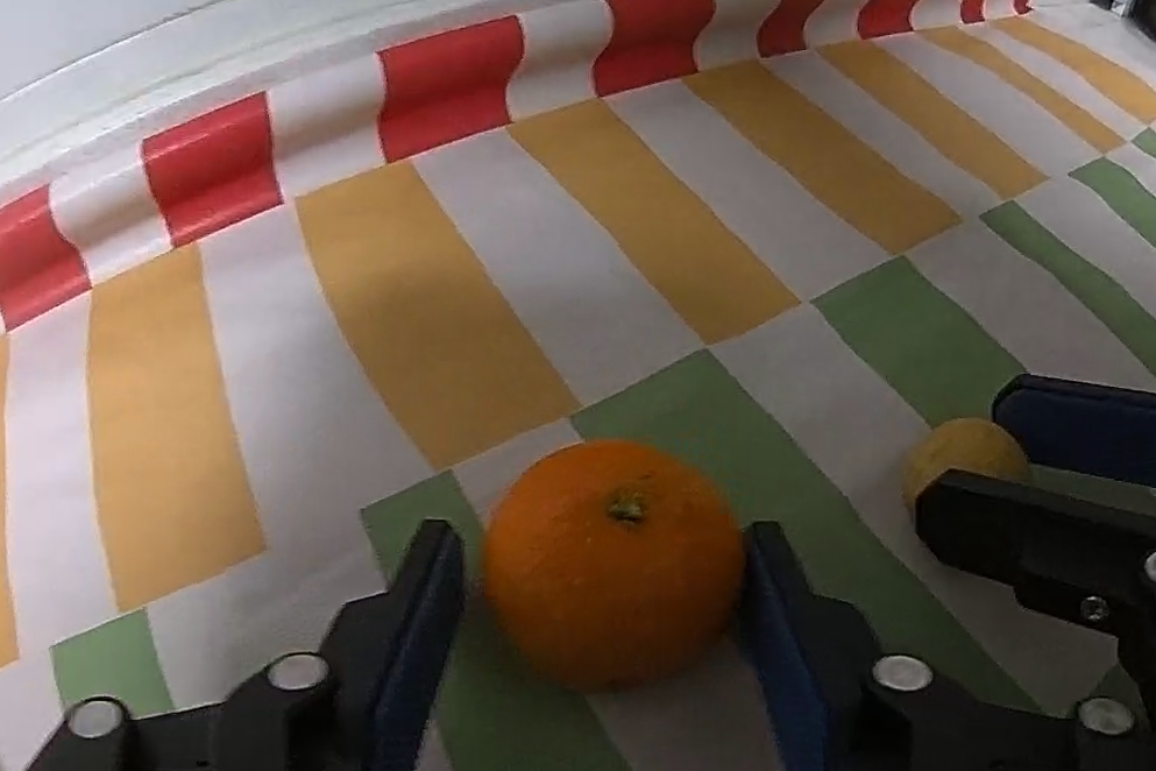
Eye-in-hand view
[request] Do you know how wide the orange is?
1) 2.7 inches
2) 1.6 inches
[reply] 2
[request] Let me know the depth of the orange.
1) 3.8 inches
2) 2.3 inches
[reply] 1
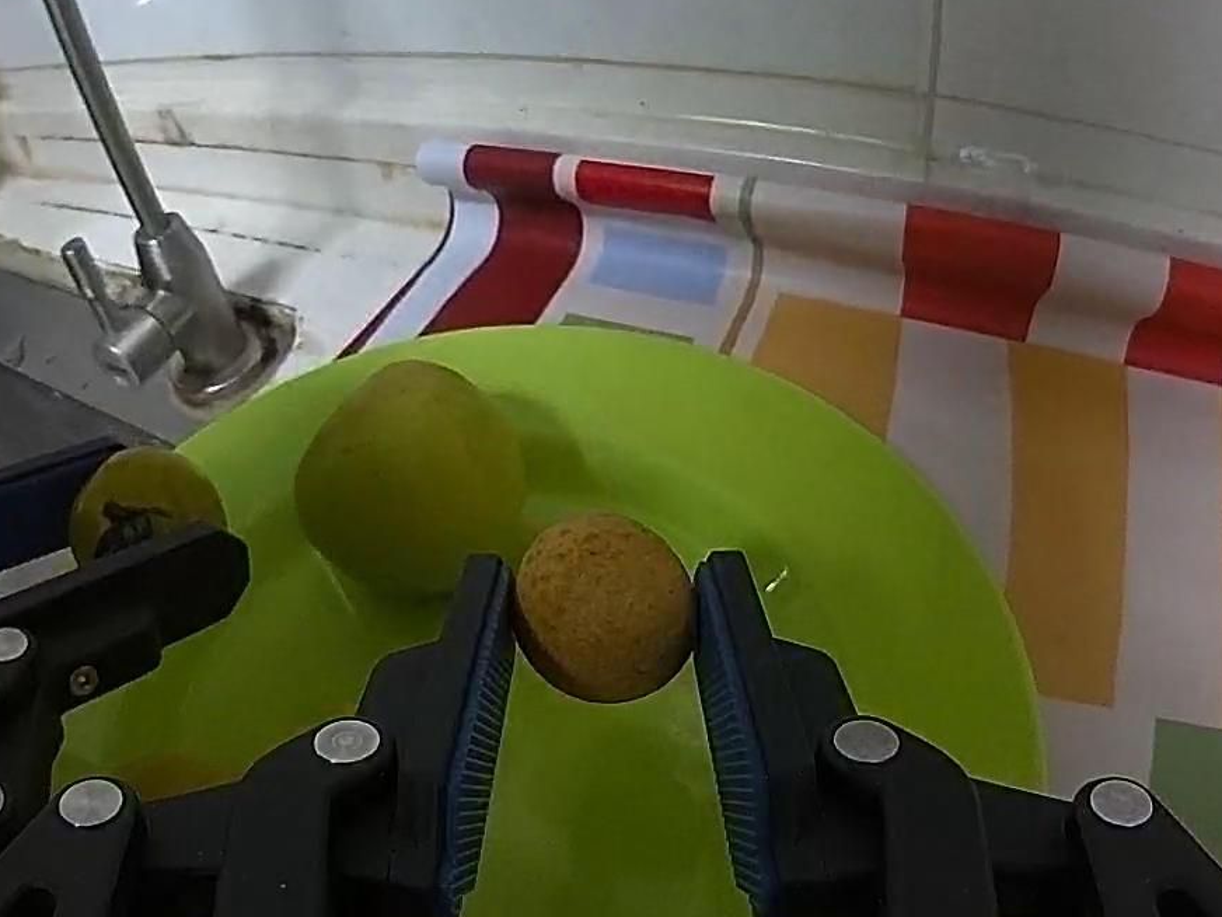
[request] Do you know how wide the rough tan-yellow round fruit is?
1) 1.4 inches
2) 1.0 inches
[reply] 2
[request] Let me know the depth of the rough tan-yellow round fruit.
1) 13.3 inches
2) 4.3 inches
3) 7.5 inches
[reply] 2
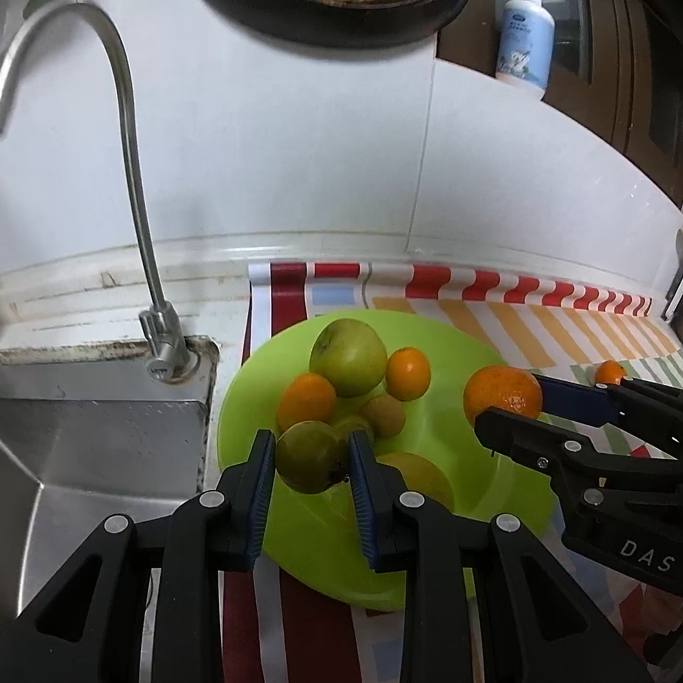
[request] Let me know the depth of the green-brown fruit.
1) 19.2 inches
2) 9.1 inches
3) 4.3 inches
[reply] 3
